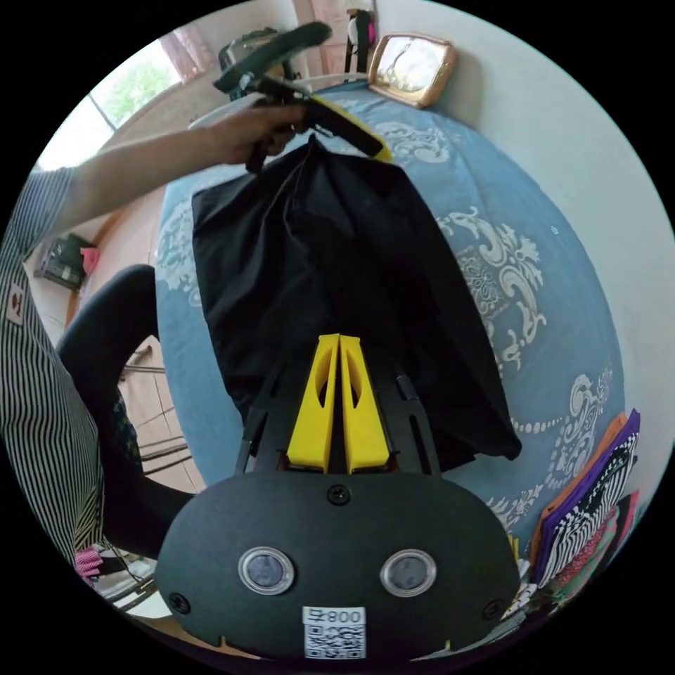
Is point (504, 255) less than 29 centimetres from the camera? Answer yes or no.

No.

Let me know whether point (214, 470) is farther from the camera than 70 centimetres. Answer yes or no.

No.

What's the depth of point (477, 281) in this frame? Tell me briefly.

Point (477, 281) is at a depth of 36.1 centimetres.

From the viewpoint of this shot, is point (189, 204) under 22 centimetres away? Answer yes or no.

No.

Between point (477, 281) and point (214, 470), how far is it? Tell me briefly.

Point (214, 470) and point (477, 281) are 71.1 centimetres apart.

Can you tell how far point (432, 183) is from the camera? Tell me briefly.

The camera is separated from point (432, 183) by 40.9 centimetres.

